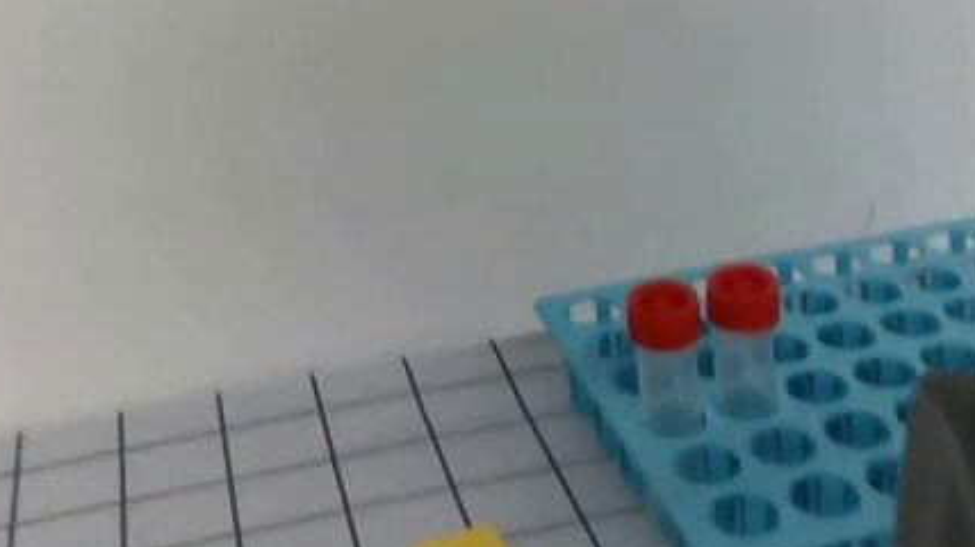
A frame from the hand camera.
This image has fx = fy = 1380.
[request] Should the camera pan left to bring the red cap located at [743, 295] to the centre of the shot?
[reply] no
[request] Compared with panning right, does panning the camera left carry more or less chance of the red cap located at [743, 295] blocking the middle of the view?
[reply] less
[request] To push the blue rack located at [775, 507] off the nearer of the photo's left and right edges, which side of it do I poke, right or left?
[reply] left
